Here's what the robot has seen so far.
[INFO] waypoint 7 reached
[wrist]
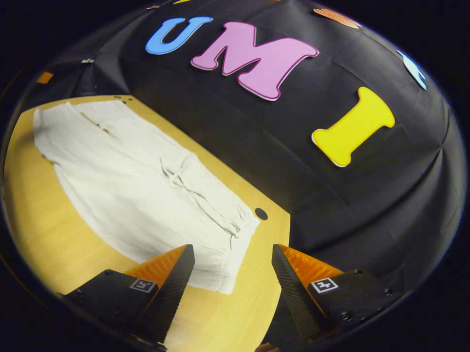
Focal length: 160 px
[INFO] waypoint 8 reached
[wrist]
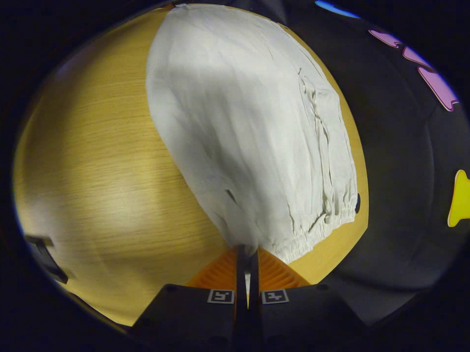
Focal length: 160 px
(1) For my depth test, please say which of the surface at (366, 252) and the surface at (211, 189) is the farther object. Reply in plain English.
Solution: Farther: the surface at (366, 252)
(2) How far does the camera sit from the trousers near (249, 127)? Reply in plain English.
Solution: 0.143 m, roughly.
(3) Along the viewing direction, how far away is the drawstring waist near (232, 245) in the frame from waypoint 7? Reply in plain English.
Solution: Depth: 0.308 m.
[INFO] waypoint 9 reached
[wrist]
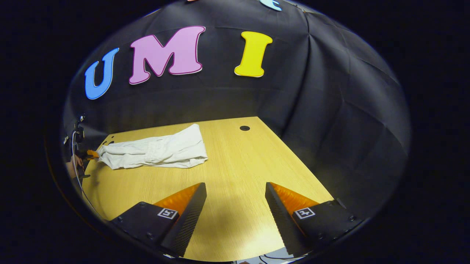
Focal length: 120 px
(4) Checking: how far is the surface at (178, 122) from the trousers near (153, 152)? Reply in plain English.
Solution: Just about 0.297 m.
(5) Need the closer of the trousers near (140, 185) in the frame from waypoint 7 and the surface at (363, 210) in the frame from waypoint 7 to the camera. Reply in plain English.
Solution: The nearer one is the trousers near (140, 185) in the frame from waypoint 7.
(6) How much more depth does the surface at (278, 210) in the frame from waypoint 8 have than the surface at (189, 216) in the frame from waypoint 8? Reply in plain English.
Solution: About 0.032 m further away.
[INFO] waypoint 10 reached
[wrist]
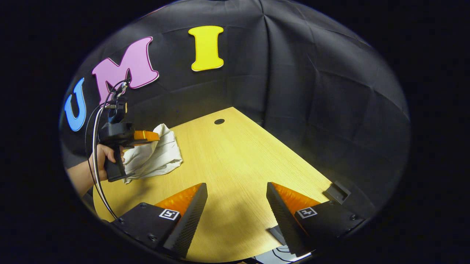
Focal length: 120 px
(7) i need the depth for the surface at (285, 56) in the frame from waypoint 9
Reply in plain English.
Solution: Roughly 0.510 m.
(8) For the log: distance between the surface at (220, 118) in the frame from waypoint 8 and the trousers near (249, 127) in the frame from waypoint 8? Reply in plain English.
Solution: I'd say 0.030 m.
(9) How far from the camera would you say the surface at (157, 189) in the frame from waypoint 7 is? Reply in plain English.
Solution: Roughly 0.315 m from the viewpoint.
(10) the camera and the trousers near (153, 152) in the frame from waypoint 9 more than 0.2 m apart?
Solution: yes
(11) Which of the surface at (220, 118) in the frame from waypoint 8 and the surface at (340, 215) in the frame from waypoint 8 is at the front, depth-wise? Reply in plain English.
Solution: The surface at (220, 118) in the frame from waypoint 8 is closest.
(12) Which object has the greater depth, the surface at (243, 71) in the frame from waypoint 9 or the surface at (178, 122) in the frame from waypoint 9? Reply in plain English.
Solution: That's the surface at (178, 122) in the frame from waypoint 9.
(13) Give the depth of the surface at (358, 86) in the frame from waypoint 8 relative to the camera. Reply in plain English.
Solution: Roughly 0.275 m.
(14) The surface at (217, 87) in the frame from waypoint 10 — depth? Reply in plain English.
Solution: Roughly 0.625 m from the viewpoint.
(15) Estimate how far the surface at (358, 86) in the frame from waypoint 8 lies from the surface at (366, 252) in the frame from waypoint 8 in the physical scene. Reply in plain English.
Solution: The distance is about 0.610 m.
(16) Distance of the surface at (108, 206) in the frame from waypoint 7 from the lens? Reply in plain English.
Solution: The camera is 0.202 m from the surface at (108, 206) in the frame from waypoint 7.
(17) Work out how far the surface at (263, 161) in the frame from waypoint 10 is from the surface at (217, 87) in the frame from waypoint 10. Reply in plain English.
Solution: Somewhere around 0.515 m.
